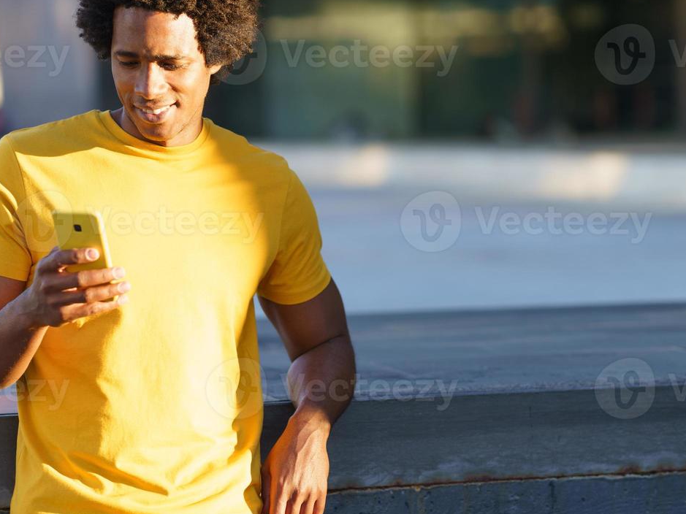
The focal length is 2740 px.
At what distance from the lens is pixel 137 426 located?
17.4 feet

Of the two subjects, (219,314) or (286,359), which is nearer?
(219,314)

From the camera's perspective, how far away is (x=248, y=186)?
563 centimetres

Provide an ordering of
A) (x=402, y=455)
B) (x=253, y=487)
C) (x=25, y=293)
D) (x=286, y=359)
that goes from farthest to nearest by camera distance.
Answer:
(x=286, y=359) → (x=402, y=455) → (x=253, y=487) → (x=25, y=293)

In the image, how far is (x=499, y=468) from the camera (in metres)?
7.31

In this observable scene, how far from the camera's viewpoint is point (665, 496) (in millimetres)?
7593

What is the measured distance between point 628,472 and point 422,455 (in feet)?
2.08

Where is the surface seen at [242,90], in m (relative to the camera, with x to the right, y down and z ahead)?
(-2.59, -4.27, 70.26)

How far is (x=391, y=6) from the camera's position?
221 feet

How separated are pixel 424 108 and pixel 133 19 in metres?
64.2

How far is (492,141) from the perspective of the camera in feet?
192

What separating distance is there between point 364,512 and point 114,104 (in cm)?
6609

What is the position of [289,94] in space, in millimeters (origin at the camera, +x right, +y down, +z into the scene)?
(-1369, -4172, 70281)

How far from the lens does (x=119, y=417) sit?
17.3ft

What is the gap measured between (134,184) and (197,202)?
16 cm

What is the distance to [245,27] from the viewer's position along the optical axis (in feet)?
18.8

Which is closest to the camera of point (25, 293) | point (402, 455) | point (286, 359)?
point (25, 293)

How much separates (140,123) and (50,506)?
2.52 ft

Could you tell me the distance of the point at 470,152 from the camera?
47860 mm

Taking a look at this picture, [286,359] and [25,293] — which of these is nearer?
[25,293]

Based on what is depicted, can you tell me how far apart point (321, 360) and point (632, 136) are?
45.0 metres

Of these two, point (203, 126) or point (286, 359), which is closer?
point (203, 126)

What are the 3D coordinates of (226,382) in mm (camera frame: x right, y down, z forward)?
(-236, 256, 5572)
